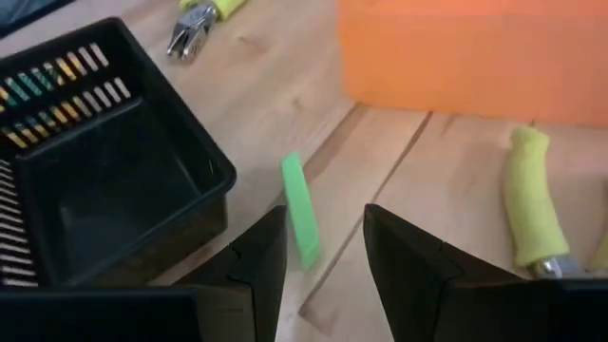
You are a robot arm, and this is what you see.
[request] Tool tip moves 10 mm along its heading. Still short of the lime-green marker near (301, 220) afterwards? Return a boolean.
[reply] true
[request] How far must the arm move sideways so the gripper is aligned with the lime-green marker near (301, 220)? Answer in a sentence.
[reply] Compared with the fingertips, the lime-green marker near (301, 220) sits off to the side by 1.1 cm left.
